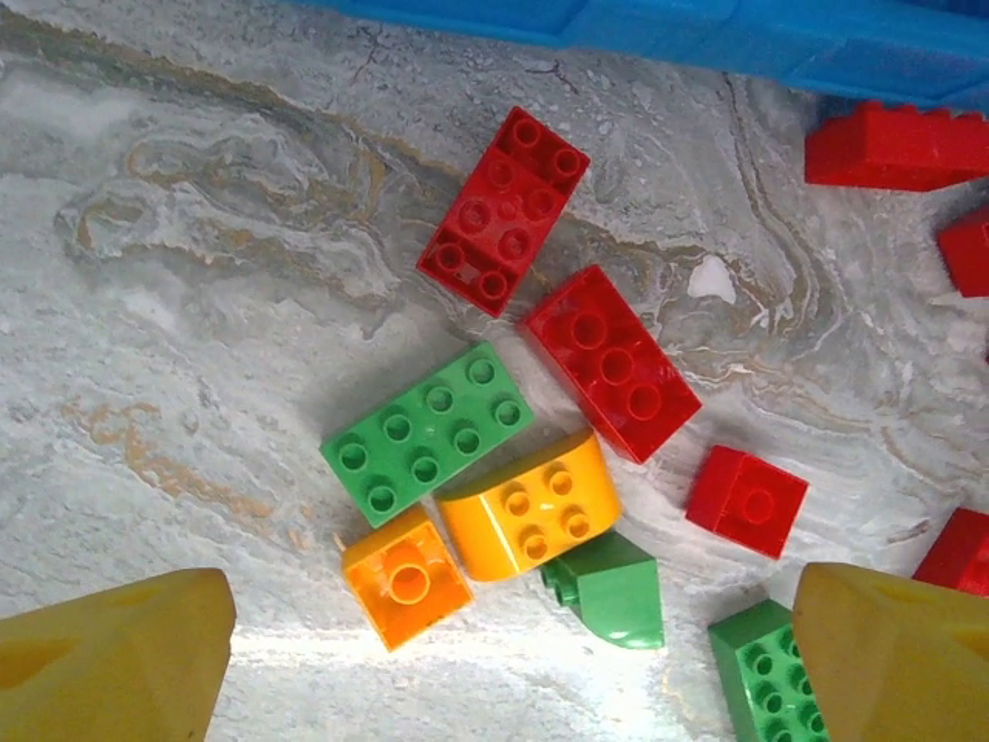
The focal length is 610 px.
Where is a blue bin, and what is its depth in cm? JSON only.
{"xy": [918, 53], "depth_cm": 19.9}
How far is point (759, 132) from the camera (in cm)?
24.2
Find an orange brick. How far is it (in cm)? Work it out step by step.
Position in the image: (407, 583)
Edge pixels: (376, 531), (433, 623)
Size in the image = √((433 − 376)² + (623 − 531)²) = 108 px
Actual size ≈ 3.5 cm
Depth = focal length × actual size / size in the image = 610 × 3.5 / 108 = 19.8 cm
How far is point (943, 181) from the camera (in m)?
0.245
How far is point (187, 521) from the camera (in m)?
0.196
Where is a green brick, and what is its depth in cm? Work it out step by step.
Position in the image: (421, 439)
Edge pixels: (345, 488), (512, 381)
Size in the image = √((512 − 345)² + (488 − 381)²) = 198 px
Actual size ≈ 6.3 cm
Depth = focal length × actual size / size in the image = 610 × 6.3 / 198 = 19.4 cm
